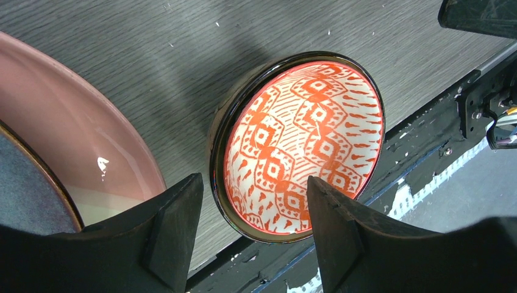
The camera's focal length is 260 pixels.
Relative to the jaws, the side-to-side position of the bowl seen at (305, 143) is 4.2 centimetres to the right.
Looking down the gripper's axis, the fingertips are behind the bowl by 5.9 centimetres.
